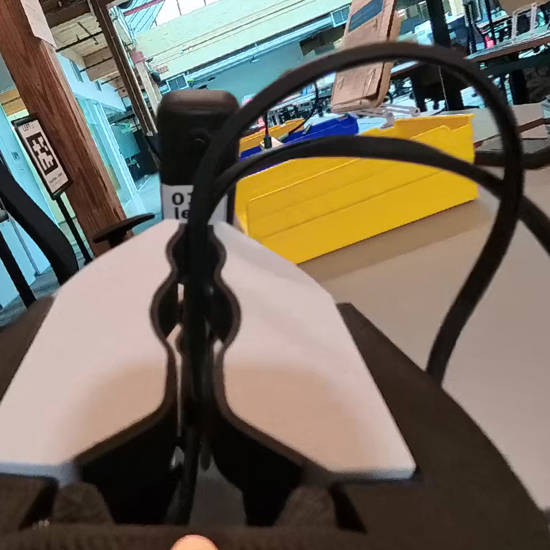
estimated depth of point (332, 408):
7.8 centimetres
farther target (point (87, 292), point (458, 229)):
point (458, 229)
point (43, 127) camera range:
163.8 centimetres
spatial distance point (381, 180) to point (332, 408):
51.9 centimetres
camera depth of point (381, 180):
56.6 centimetres
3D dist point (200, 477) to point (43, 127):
175.2 centimetres
